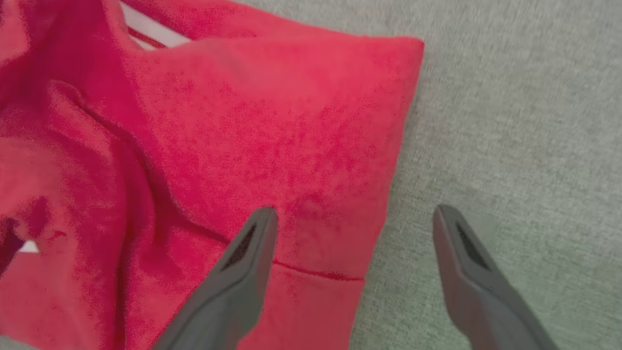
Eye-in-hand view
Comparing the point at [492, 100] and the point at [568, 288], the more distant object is the point at [492, 100].
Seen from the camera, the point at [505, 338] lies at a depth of 6.8 cm.
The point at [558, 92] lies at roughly 15.2 cm from the camera.
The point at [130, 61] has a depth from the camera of 15.6 cm.
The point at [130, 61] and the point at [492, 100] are 15.1 cm apart.
